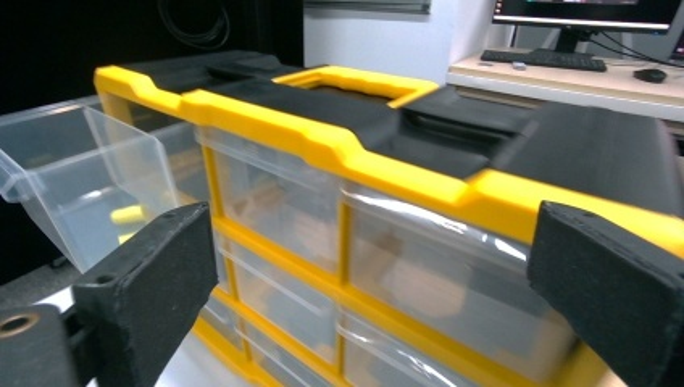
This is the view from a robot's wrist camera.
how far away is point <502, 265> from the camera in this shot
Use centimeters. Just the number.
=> 14.1
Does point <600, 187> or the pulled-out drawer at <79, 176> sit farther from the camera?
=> pulled-out drawer at <79, 176>
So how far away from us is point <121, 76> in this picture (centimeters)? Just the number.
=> 27.2
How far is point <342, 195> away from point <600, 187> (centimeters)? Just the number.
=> 10.8
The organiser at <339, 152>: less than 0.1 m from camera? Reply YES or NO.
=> NO
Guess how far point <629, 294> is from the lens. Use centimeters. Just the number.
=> 6.6
